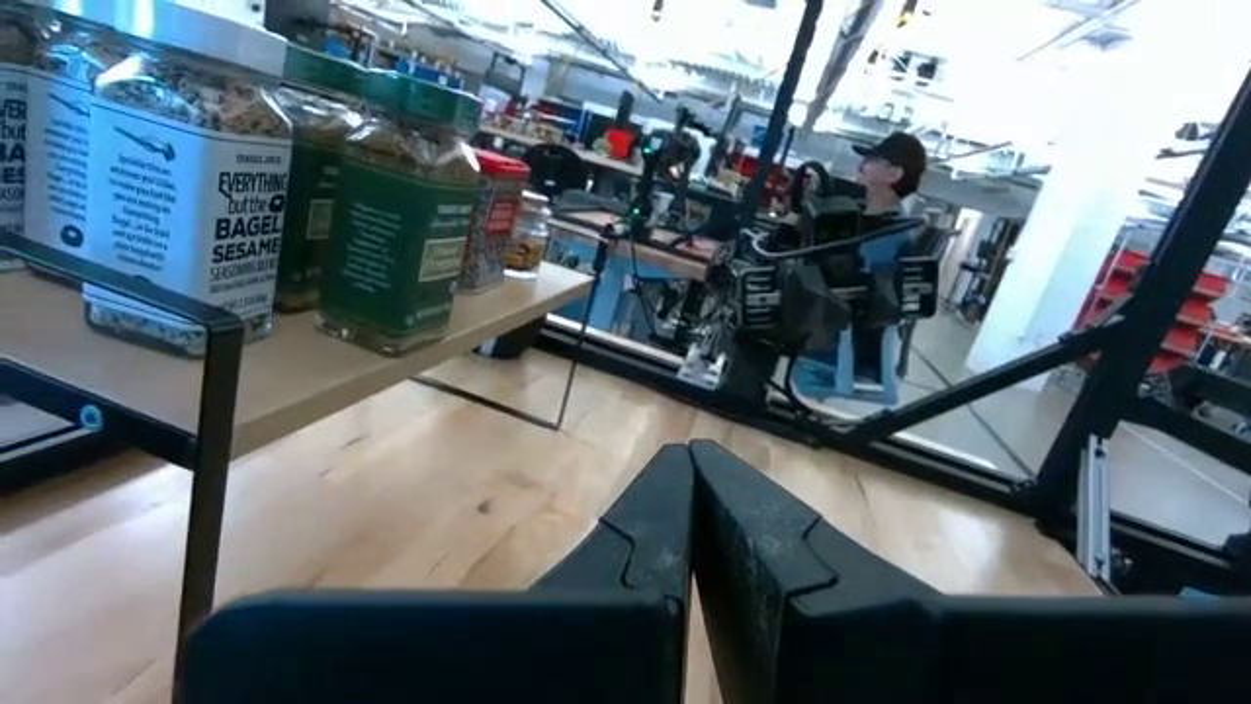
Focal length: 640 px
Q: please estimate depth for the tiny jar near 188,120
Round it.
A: 19 centimeters.
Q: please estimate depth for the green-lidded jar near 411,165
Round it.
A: 24 centimeters.
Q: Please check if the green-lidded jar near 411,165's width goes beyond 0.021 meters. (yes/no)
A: Yes.
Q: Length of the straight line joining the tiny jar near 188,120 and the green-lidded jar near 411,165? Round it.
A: 7 centimeters.
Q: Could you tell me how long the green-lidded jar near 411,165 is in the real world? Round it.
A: 11 centimeters.
